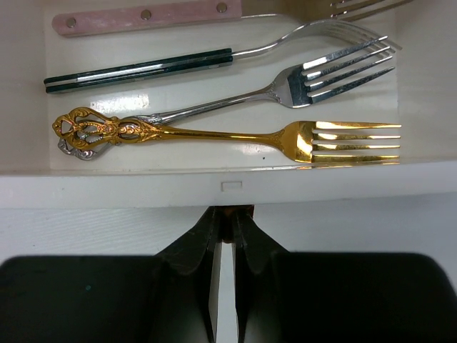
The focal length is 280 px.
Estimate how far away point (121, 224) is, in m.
0.260
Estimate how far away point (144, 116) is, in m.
0.175
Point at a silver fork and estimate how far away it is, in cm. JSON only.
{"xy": [289, 91], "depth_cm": 17.2}
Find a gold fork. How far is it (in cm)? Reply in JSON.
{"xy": [302, 138], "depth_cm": 17.4}
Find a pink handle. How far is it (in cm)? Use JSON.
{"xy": [145, 17], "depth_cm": 16.9}
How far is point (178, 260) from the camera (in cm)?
7.4
